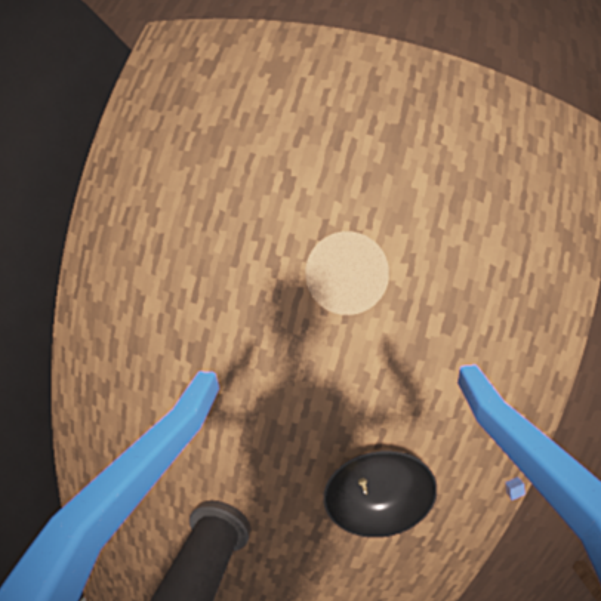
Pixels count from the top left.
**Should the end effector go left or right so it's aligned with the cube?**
That's right.

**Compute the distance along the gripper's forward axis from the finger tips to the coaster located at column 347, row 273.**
The coaster: 23.9 centimeters.

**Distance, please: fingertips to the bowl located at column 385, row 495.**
Something like 33.7 centimeters.

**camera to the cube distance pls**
35.4 centimeters, roughly.

